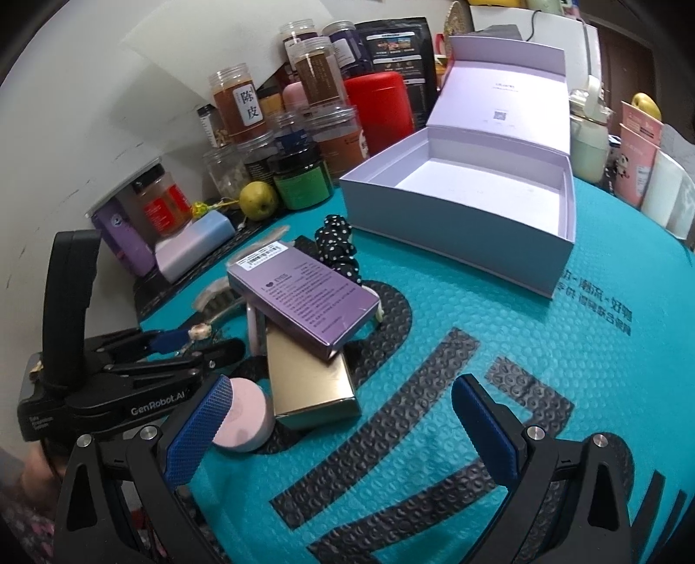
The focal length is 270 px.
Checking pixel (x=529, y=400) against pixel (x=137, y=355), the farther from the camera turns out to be pixel (x=137, y=355).
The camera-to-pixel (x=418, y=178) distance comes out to 332mm.
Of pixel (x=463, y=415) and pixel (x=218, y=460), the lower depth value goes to pixel (x=463, y=415).
